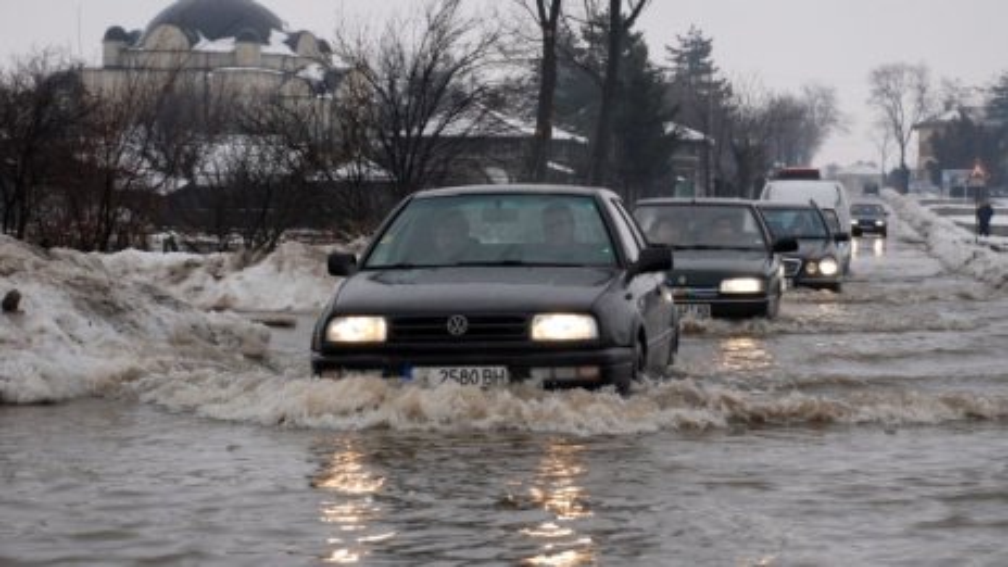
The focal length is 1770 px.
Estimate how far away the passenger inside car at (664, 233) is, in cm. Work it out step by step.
Edges: (646, 233), (679, 233)
True size ~ 36.1 cm
Size in pixels = 679 - 646 = 33 px
Depth = focal length * true size / size in pixels = 1770 * 36.1 / 33 = 1936.3 cm
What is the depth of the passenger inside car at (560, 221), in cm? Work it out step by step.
Edges: (558, 202), (558, 245)
True size ~ 26.3 cm
Size in pixels = 245 - 202 = 43 px
Depth = focal length * true size / size in pixels = 1770 * 26.3 / 43 = 1082.6 cm
